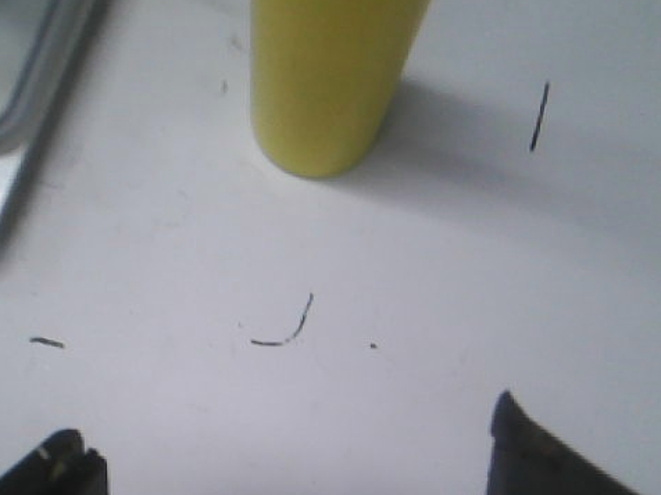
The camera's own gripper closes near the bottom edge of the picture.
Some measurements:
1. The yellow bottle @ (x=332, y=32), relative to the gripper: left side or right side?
With the gripper as reference, the yellow bottle @ (x=332, y=32) sits to the right.
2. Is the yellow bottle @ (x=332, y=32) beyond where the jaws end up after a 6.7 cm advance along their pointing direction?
yep
